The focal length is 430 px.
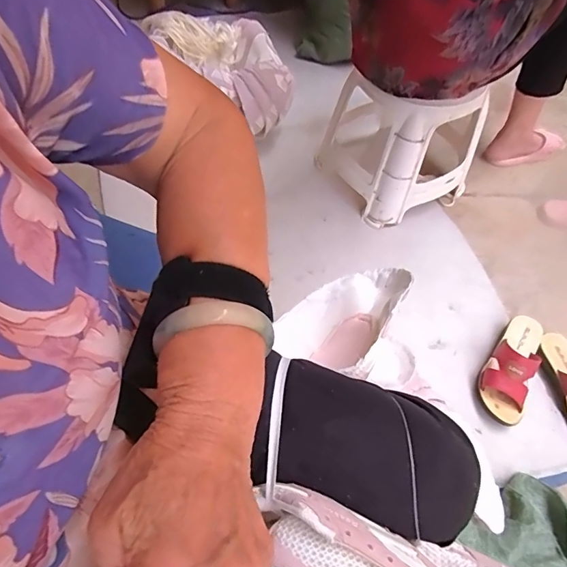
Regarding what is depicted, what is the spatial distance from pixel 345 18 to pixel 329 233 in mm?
652

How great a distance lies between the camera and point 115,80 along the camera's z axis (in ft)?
0.71

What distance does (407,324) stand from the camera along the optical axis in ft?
2.86

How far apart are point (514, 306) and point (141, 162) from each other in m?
0.93

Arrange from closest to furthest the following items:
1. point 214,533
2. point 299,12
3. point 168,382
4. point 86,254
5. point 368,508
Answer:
point 214,533
point 168,382
point 86,254
point 368,508
point 299,12

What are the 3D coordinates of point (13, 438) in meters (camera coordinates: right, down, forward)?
(-0.119, 0.068, 0.180)

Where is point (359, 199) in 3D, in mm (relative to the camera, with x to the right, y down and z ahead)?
(179, -197, 1040)

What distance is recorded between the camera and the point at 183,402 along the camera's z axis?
0.20 meters

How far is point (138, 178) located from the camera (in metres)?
0.28

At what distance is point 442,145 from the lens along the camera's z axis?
113.5cm

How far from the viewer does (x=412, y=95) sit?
31.71 inches

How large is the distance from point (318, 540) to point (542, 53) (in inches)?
43.02

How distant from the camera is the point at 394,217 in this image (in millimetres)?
1003

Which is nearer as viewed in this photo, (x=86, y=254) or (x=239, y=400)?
(x=239, y=400)

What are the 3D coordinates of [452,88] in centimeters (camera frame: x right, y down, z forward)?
(28.2, -32.5, 74.9)

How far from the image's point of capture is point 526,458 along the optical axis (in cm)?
73.9

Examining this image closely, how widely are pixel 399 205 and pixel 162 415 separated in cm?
87.8

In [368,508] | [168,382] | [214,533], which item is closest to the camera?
[214,533]

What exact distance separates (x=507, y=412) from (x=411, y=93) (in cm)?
59.8

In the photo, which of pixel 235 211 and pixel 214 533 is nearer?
pixel 214 533

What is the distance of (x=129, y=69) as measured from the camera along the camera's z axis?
8.78 inches

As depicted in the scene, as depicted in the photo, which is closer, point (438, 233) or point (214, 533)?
point (214, 533)
